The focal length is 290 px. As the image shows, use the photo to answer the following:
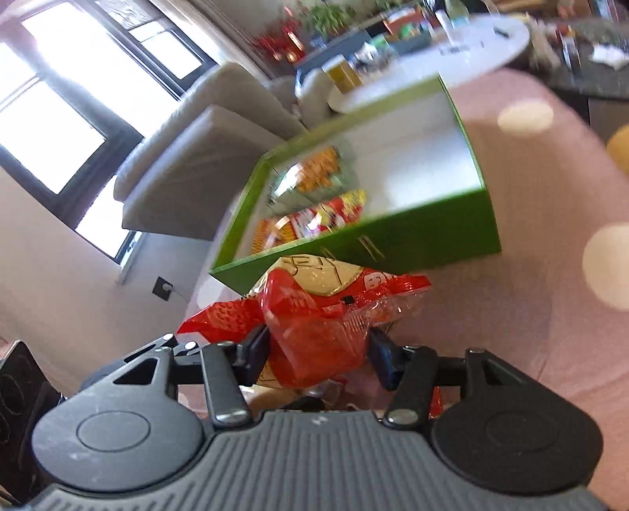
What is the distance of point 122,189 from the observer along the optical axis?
2.389 feet

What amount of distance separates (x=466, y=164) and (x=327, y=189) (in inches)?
6.09

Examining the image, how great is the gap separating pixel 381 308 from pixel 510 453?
0.09 m

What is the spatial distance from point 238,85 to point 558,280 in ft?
2.21

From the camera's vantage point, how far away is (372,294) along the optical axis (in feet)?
0.43

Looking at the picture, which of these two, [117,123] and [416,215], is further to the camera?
[117,123]

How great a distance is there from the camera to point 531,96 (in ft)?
0.76

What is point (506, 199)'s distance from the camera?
20.6cm

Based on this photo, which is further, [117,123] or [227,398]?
[117,123]

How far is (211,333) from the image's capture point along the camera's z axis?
0.421 feet

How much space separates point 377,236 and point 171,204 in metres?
0.71

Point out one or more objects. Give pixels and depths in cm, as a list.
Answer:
- green box [412, 243]: 20.1 cm
- red snack bag [315, 326]: 11.8 cm

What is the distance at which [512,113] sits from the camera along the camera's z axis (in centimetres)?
24.4

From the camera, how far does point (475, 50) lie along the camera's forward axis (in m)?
0.56

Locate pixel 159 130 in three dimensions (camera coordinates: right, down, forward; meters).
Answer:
(-0.408, -0.337, 0.619)

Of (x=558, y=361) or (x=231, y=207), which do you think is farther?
(x=231, y=207)

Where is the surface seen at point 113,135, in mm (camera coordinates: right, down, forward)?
(-1030, -636, 1113)

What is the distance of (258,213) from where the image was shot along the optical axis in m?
0.38
